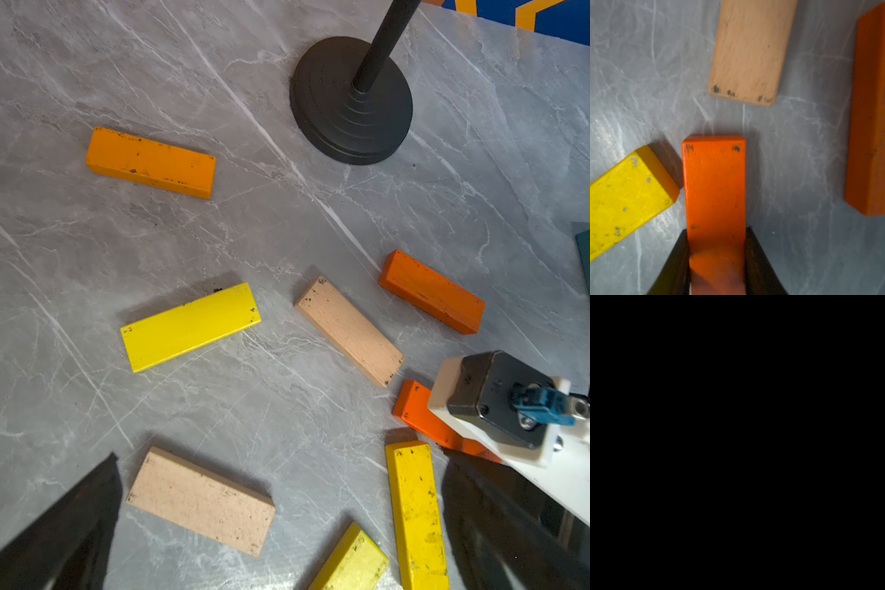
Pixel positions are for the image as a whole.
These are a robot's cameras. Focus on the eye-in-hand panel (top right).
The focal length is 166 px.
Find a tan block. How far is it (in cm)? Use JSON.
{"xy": [751, 51], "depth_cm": 6.7}
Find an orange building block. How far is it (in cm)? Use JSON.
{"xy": [714, 183], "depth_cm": 7.6}
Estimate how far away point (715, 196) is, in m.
0.077
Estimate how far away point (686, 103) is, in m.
0.084
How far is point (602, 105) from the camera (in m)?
0.084
